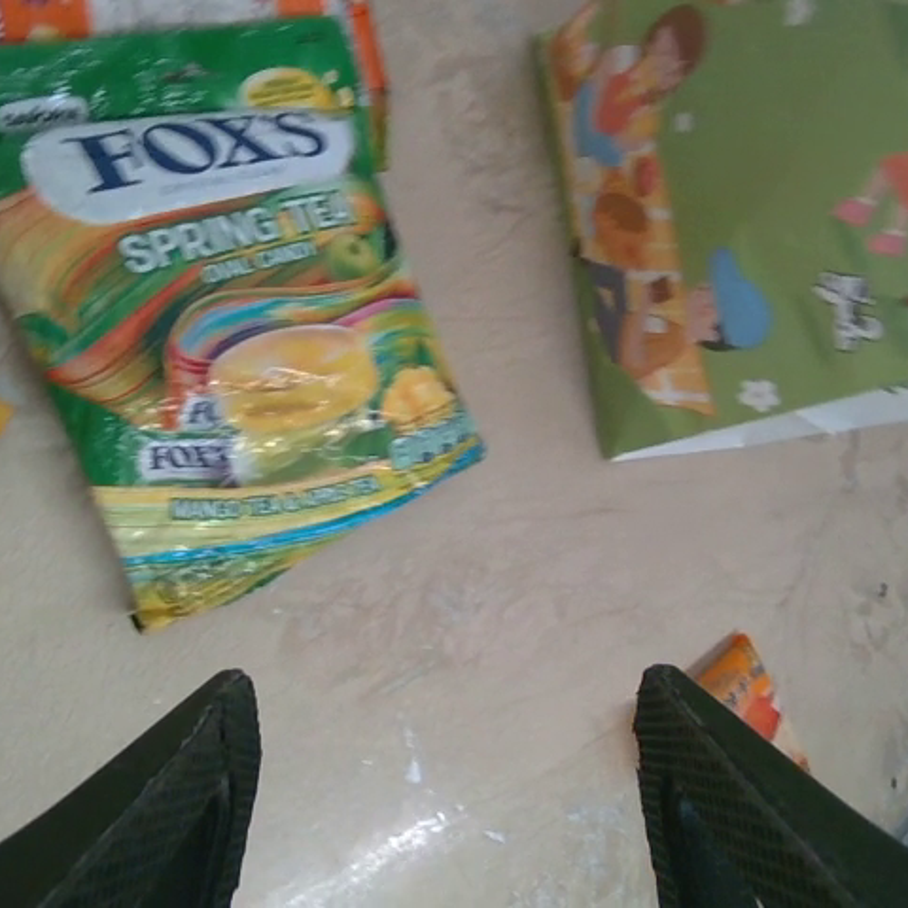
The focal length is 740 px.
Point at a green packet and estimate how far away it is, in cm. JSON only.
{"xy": [186, 237], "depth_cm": 20.4}
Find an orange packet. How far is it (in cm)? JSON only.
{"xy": [733, 676], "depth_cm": 34.3}
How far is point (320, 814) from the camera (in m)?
0.23
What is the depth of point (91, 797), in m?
0.06
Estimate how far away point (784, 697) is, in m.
0.38
